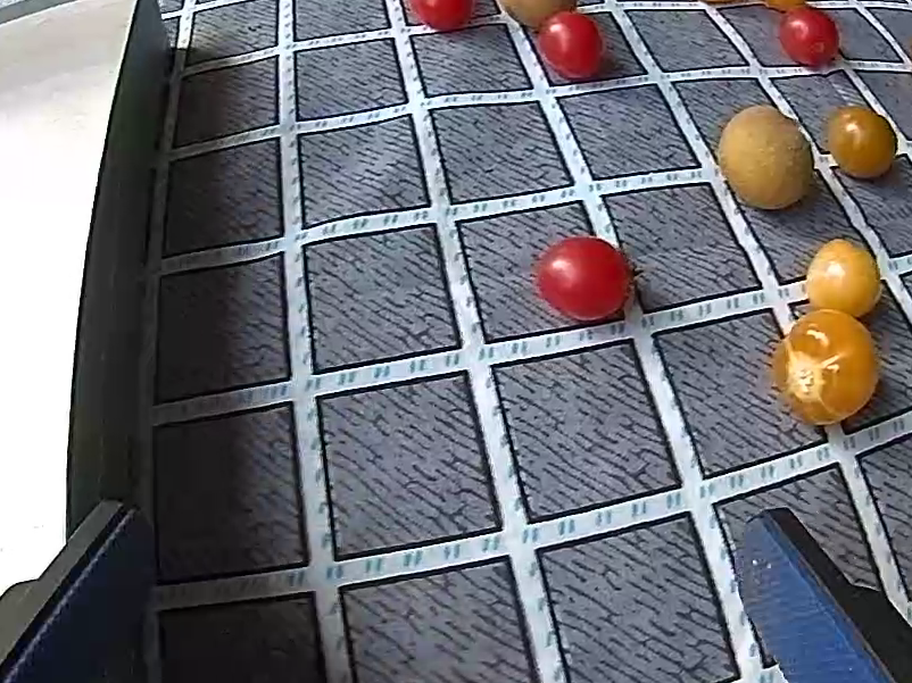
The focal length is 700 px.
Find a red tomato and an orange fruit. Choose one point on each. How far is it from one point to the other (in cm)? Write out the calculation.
Red tomato: pixel (582, 273), depth ≈ 15.2 cm
Orange fruit: pixel (822, 371), depth ≈ 13.2 cm
Gap across the image ≈ 5.3 cm
Depth gap = 15.2 − 13.2 = 2.0 cm
Straight-line distance = √(gap across the image² + depth gap²) = √(5.3² + 2.0²) = 5.7 cm
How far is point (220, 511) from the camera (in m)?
0.139
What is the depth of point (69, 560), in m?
0.083
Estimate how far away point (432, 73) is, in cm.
21.3
